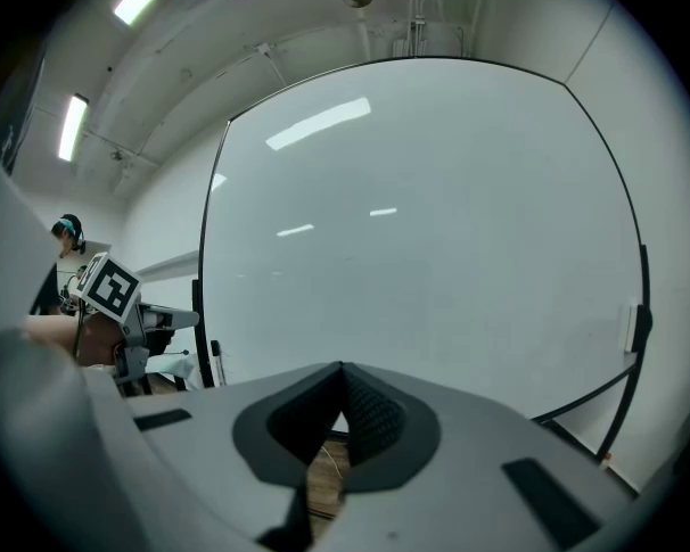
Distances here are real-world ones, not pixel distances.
Checking: how far is point (x=430, y=166) from point (x=309, y=295)?
=> ~26.8 cm
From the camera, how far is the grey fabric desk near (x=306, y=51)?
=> grey fabric desk not visible
Not the pixel distance, the real one: how far is point (x=473, y=141) from point (x=402, y=327)?
=> ~30.5 cm
distance camera the board near (x=433, y=213)
=> ~20.6 cm
